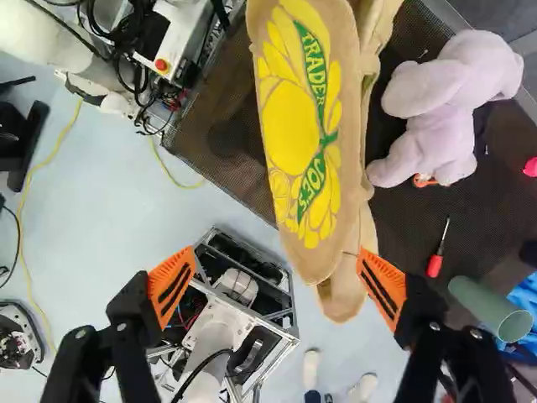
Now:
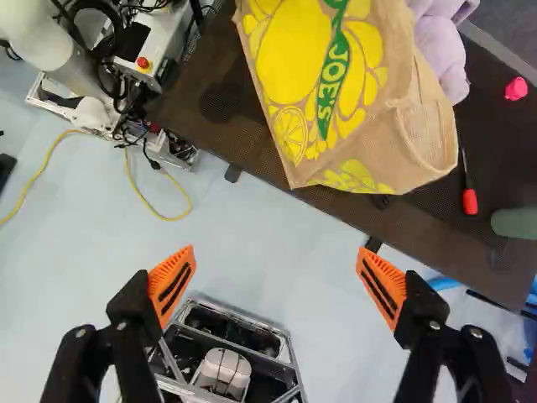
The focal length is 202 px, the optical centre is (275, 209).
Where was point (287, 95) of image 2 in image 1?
[281, 162]
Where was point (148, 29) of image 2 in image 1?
[168, 22]
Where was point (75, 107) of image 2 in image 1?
[99, 105]
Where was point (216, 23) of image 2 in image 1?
[232, 49]
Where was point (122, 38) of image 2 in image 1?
[142, 26]
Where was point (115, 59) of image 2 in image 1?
[135, 53]
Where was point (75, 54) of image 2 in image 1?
[96, 56]
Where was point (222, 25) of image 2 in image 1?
[239, 51]
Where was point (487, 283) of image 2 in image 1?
hidden
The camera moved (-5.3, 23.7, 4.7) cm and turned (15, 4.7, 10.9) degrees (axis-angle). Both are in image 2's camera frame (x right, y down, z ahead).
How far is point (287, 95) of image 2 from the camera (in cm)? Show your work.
Same point in image 1: (281, 162)
Lens distortion: small
Corrected for the turn = (281, 162) rotated by (-15, -4.7, -10.9) degrees = (261, 217)
Shift in y = 217 − 95 = 122 px
Pixels from centre = 217 − 209 = 8 px
Depth = (focal length × move down − pixels from centre × move ahead) ÷ shift = (202 × 23.7 − 8 × 4.7) ÷ 122 = (4787.4 − 37.6) ÷ 122 = 4749.8 ÷ 122 = 38.9 cm
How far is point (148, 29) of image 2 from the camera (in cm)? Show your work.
Same point in image 1: (168, 22)
Lens distortion: too large to triangulate
Depth ≈ 58.4 cm
